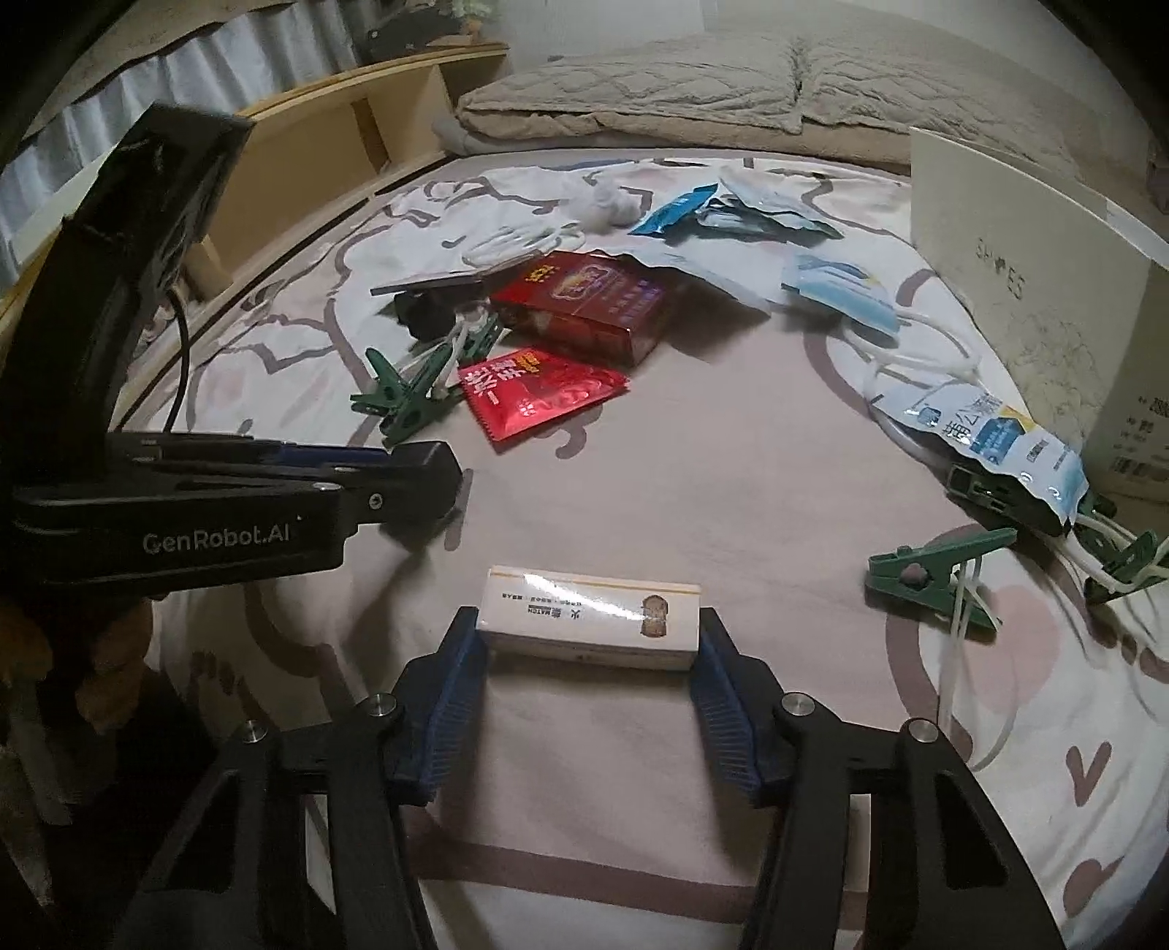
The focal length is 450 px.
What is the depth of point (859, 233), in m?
0.284
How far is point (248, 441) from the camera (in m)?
0.134
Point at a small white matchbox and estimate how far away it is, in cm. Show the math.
Position in the image: (587, 620)
Endpoints: (478, 608), (699, 630)
Size in pixels = √((699 − 478)² + (630 − 608)²) = 222 px
Actual size ≈ 5.5 cm
Distance from the camera = focal length × actual size ÷ size in pixels = 450 × 5.5 ÷ 222 = 11.1 cm
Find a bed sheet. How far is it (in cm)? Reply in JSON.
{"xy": [730, 474], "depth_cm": 15.3}
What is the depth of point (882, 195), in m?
0.301
